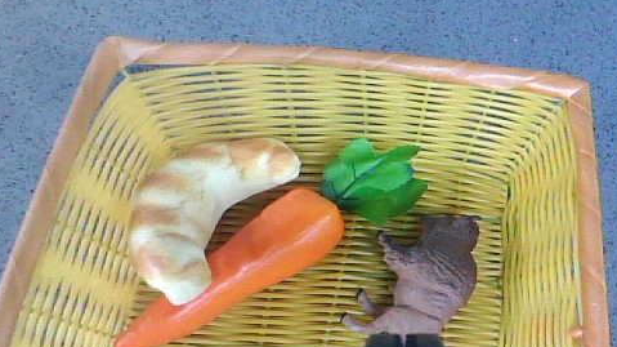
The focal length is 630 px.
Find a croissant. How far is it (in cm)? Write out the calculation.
Position in the image: (179, 203)
Opposite edges: (140, 276), (252, 138)
Span in the image = √((252 - 140)² + (276 - 138)²) = 178 px
Real span ≈ 10.2 cm
Depth = focal length × real span / span in the image = 630 × 10.2 / 178 = 36.1 cm
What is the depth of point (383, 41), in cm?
45.7
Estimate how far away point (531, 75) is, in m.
0.375
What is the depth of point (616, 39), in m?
0.469
